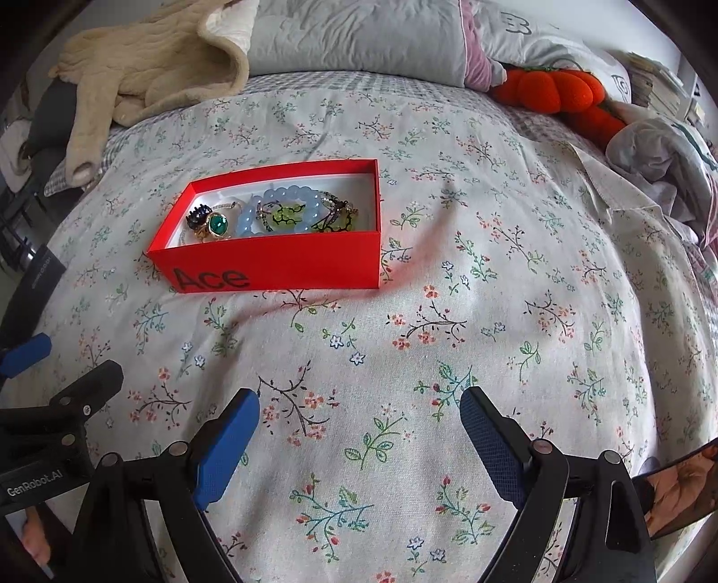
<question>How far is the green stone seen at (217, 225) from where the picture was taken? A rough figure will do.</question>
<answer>about 18 cm</answer>
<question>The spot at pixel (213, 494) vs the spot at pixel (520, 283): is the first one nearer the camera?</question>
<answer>yes</answer>
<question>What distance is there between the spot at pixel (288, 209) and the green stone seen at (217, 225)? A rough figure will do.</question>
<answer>about 6 cm</answer>
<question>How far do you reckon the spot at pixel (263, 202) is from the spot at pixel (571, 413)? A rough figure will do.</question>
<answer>about 29 cm</answer>
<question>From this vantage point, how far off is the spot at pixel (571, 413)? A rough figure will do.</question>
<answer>about 16 cm</answer>
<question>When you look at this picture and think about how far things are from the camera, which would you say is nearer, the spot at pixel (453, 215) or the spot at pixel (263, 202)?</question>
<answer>the spot at pixel (263, 202)</answer>
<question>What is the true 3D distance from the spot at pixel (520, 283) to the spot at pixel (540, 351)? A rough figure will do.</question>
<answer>about 7 cm</answer>
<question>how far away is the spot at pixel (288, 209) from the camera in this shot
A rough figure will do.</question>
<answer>about 19 cm</answer>
